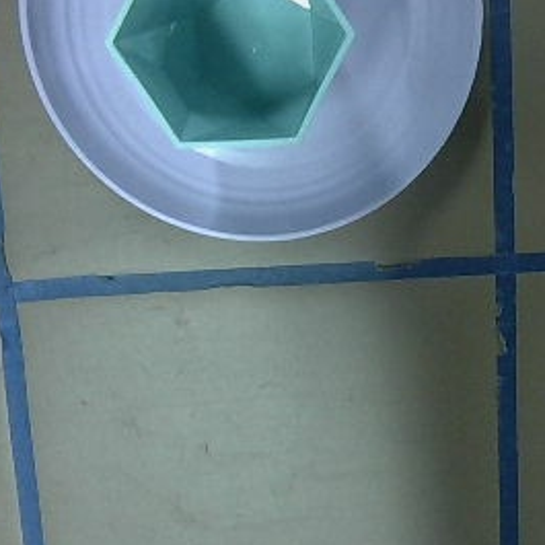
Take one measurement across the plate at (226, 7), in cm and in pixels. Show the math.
Real size: about 20.2 cm
Opposite edges: (19, 7), (482, 7)
Apparent size = 482 - 19 = 463 px
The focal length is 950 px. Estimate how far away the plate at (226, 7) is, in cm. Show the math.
Depth = focal length * real size / apparent size = 950 * 20.2 / 463 = 41.4 cm
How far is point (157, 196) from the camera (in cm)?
43.7
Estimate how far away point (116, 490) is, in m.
0.48
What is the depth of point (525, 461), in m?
0.49
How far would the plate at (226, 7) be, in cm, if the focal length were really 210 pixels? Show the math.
Depth = focal length * real size / apparent size = 210 * 20.2 / 463 = 9.2 cm
